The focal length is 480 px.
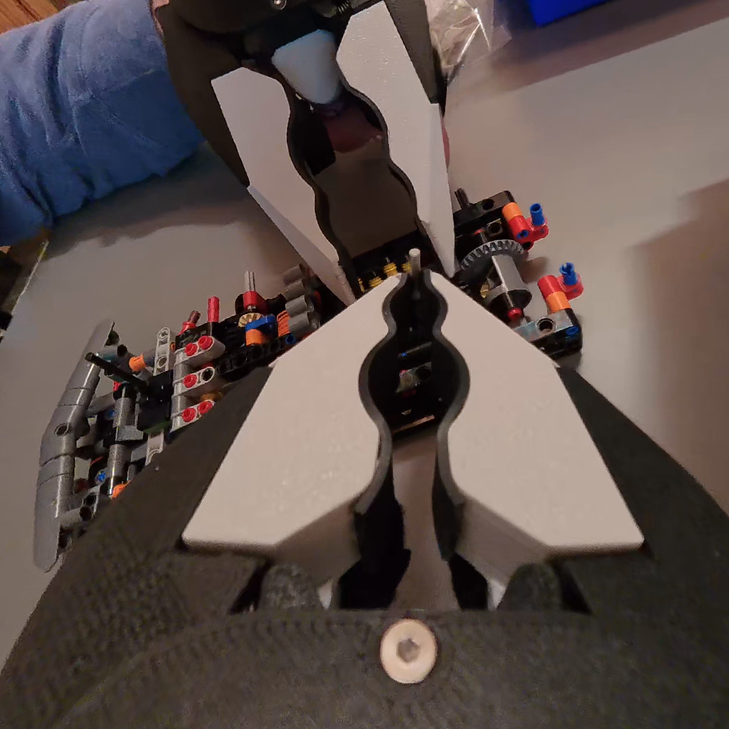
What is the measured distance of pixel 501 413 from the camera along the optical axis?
0.083 m

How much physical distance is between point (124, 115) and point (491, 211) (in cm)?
25.3

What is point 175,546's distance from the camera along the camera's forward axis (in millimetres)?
69

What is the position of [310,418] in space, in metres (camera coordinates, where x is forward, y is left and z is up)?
(0.085, 0.008, -0.009)

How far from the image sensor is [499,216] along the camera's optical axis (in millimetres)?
191

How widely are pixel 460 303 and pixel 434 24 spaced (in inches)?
9.86

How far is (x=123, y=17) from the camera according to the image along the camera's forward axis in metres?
0.274

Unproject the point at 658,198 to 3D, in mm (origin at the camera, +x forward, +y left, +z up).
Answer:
(190, -130, 74)

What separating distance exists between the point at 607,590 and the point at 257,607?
43 millimetres

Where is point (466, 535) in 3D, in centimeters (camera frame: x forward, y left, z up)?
(7.3, -1.6, -2.5)

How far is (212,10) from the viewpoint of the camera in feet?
0.547

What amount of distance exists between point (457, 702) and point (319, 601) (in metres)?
0.019

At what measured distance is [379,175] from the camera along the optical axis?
0.274 m

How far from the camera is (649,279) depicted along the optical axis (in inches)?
7.02

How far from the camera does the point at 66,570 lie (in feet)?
0.222

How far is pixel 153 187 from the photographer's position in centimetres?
37.3
